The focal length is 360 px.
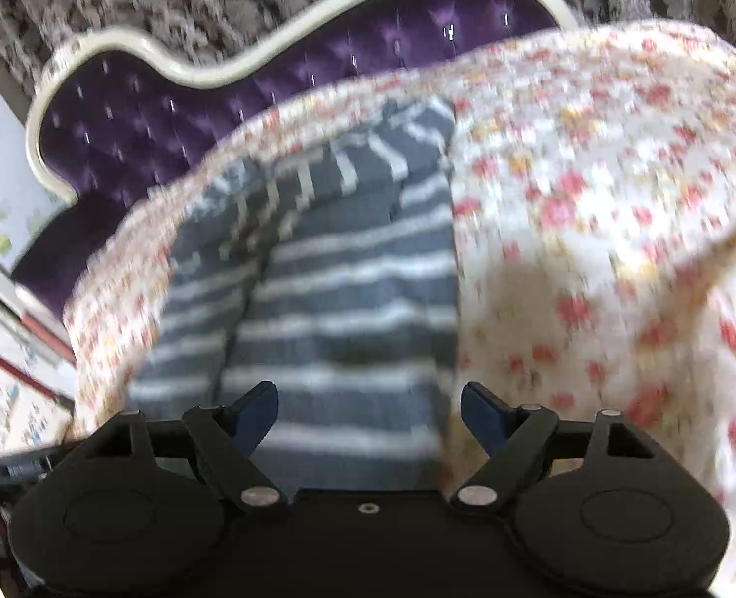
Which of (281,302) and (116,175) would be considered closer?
(281,302)

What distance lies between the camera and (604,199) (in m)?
0.221

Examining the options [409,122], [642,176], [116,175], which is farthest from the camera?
[116,175]

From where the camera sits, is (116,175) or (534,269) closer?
(534,269)

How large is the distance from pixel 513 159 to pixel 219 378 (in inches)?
11.73

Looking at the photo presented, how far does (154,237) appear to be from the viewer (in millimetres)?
561

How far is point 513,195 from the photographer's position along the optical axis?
0.852ft

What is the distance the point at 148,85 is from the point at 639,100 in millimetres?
958

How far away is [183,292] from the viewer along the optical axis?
1.212 ft

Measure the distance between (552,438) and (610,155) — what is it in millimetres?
269

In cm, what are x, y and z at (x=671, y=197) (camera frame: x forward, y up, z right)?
(19.3, 7.4, 22.1)

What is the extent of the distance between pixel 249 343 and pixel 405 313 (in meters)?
0.120

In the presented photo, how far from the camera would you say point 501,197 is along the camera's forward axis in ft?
0.865

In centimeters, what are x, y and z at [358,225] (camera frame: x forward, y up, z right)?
(30.1, 6.0, -0.8)

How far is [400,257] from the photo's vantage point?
0.260 meters

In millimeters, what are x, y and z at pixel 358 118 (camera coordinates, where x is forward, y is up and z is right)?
(472, 252, -14)

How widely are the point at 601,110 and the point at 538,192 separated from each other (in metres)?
0.149

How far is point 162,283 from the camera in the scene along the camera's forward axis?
1.390 feet

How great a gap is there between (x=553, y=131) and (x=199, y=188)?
0.574m

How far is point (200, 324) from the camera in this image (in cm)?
31.8

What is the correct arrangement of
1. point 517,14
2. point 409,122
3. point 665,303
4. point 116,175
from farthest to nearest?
point 116,175, point 517,14, point 409,122, point 665,303

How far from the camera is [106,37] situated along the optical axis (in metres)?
0.572
